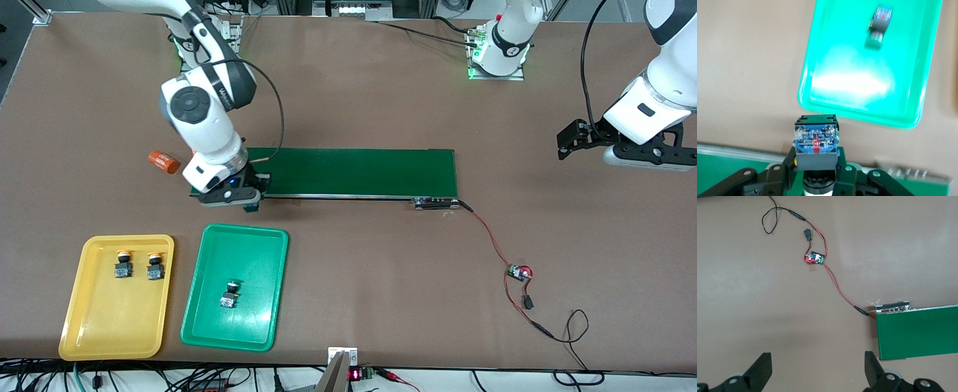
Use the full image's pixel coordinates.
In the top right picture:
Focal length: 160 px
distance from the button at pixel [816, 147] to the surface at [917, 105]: 0.275 m
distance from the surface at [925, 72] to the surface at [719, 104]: 0.452 m
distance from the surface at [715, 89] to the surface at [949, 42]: 0.530 m
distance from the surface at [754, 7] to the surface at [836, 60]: 0.226 m
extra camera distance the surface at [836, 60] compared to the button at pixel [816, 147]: 0.223 m
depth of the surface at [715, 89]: 0.356 m
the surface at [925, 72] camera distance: 0.318 m
